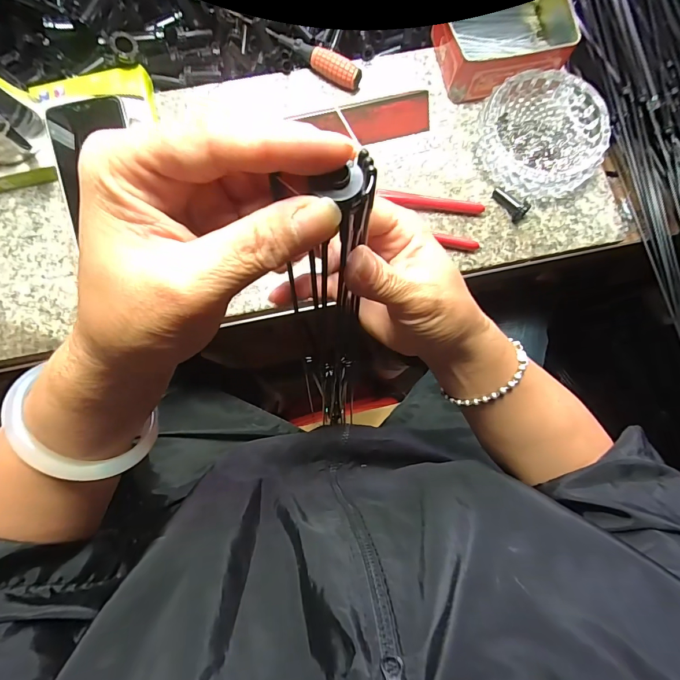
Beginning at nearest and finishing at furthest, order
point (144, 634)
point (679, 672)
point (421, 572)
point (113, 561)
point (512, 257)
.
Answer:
point (679, 672) → point (144, 634) → point (421, 572) → point (113, 561) → point (512, 257)

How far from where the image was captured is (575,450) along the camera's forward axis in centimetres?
26.5

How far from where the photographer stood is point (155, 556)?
0.225 meters

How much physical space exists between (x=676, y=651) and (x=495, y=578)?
7.4 cm

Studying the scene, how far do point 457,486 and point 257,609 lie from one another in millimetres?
155

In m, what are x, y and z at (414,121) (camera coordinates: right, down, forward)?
(0.077, -0.226, 0.381)

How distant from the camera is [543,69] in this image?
1.212 feet

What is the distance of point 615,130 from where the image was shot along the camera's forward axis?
390 millimetres

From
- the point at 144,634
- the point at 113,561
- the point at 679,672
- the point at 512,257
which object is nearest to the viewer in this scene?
the point at 679,672

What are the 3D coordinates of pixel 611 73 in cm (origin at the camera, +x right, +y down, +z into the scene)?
(28.7, -28.1, 38.9)

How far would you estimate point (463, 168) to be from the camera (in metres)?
0.381

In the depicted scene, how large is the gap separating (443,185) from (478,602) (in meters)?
0.350

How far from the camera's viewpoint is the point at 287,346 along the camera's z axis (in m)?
0.862

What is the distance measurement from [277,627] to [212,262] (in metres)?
0.194

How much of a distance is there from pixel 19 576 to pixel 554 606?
0.277 meters

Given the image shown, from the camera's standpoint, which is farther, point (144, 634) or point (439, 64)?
point (439, 64)

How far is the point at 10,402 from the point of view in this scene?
173mm

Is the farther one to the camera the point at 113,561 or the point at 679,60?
the point at 679,60

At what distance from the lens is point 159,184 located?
120 millimetres

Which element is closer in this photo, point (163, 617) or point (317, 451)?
point (163, 617)

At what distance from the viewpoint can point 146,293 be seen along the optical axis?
0.378 ft

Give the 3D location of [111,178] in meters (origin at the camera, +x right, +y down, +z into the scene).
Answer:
(-0.070, -0.050, 0.113)

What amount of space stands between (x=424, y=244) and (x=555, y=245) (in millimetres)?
244
